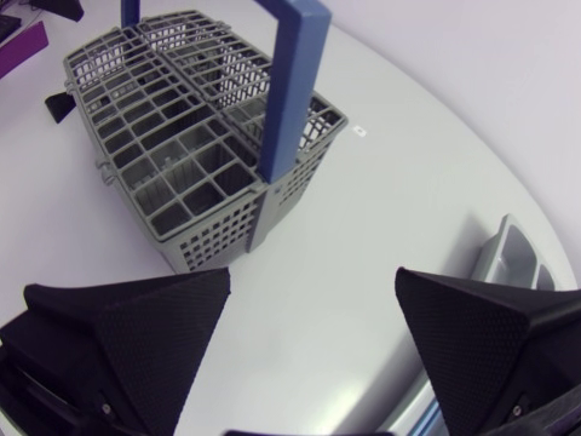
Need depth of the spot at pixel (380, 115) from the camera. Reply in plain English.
The spot at pixel (380, 115) is at a depth of 387 mm.
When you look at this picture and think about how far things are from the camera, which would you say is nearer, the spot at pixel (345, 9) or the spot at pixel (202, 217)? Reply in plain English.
Of the spot at pixel (345, 9) and the spot at pixel (202, 217), the lower depth value goes to the spot at pixel (202, 217).
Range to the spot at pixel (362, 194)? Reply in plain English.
The camera's distance to the spot at pixel (362, 194) comes out to 308 mm.
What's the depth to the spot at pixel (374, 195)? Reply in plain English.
By my estimate, the spot at pixel (374, 195) is 312 mm from the camera.
